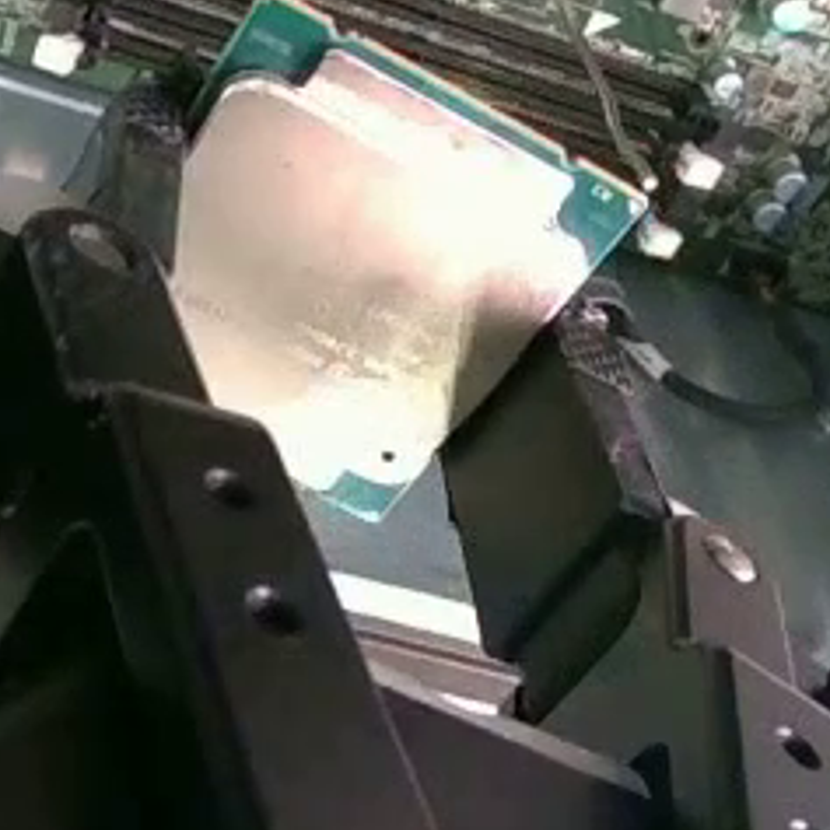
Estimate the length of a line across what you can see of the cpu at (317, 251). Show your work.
Actual size ≈ 4.2 cm
Endpoints: (178, 170), (508, 362)
Apparent size = √((508 - 178)² + (362 - 170)²) = 382 px
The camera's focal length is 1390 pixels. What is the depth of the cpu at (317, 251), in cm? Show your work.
Depth = focal length · actual size / apparent size = 1390 · 4.2 / 382 = 15.3 cm
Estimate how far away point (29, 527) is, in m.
0.096
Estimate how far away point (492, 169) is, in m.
0.143
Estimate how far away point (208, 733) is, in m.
0.070
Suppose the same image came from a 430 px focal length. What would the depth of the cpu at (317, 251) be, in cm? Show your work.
Depth = focal length · actual size / apparent size = 430 · 4.2 / 382 = 4.7 cm
